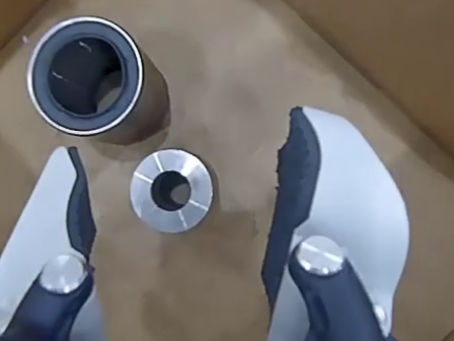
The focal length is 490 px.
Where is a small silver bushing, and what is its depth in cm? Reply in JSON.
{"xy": [170, 192], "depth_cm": 22.9}
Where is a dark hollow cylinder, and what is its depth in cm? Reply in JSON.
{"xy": [86, 86], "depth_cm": 23.1}
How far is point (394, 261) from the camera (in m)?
0.09
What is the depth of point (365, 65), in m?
0.25
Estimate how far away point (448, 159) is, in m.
0.25
